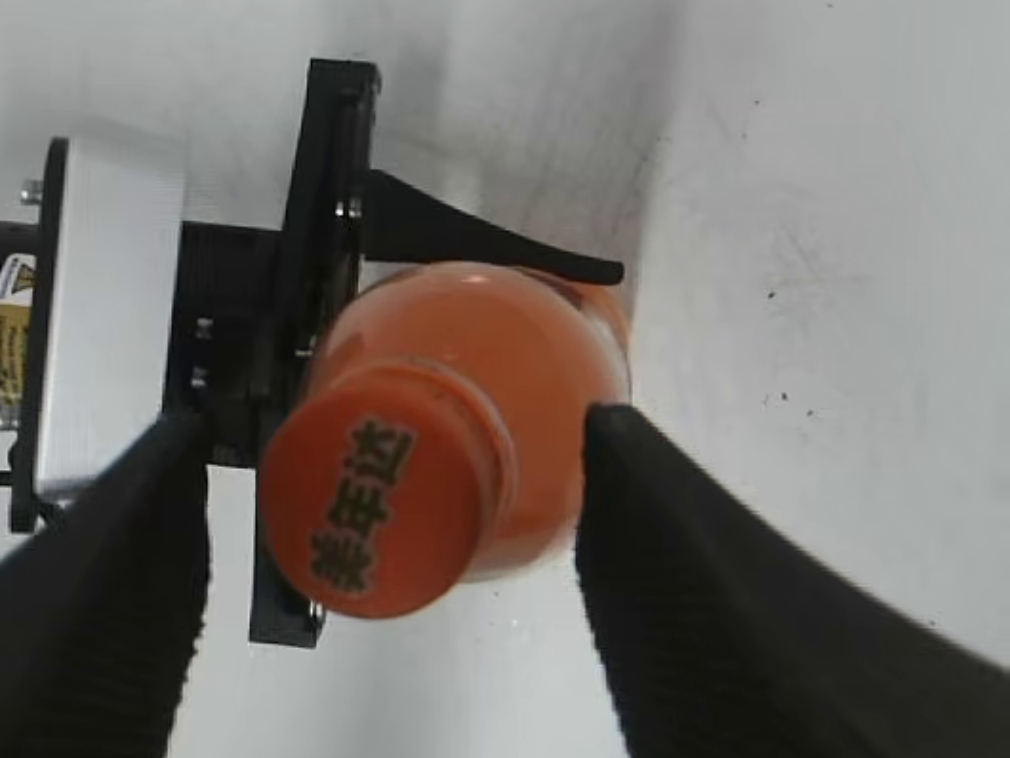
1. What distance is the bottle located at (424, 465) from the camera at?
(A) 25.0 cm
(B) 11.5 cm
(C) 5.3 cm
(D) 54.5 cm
(B) 11.5 cm
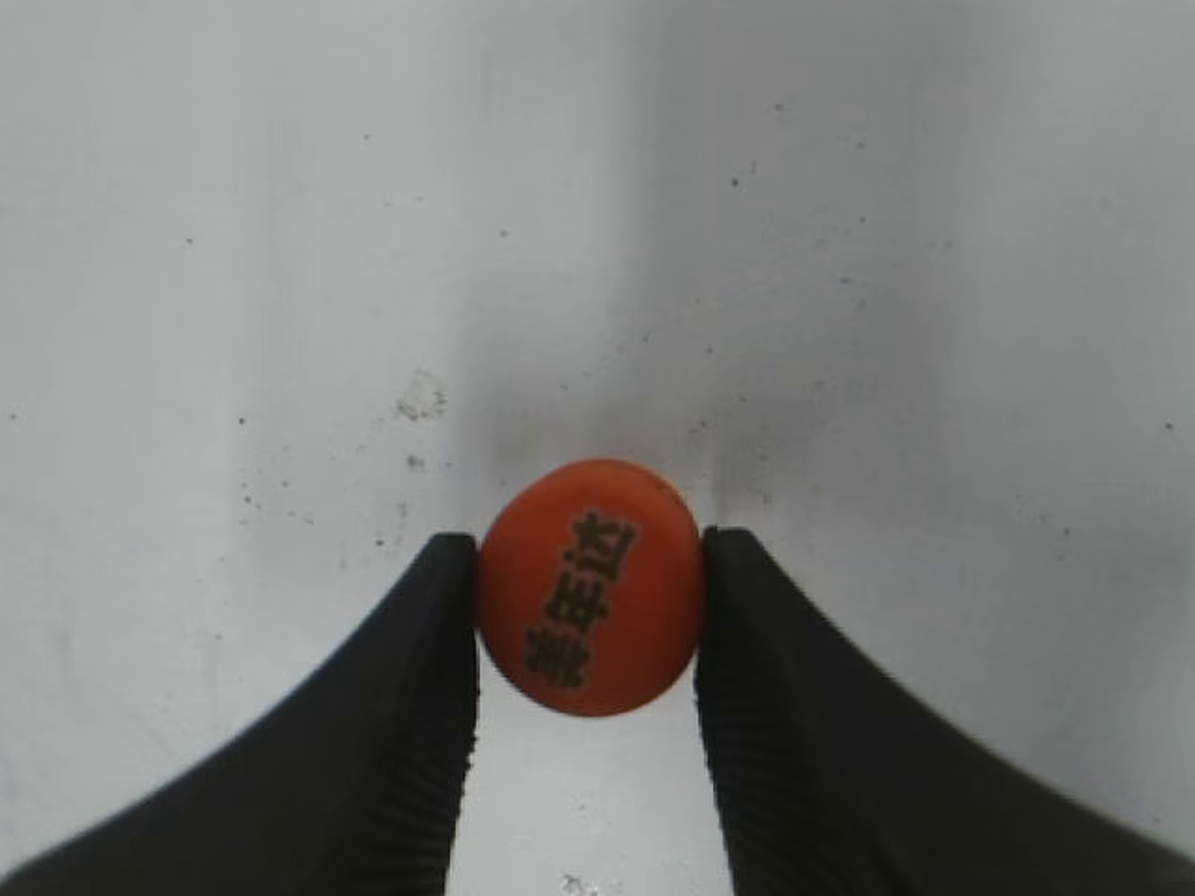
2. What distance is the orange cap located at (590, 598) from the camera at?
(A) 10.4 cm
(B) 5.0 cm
(A) 10.4 cm
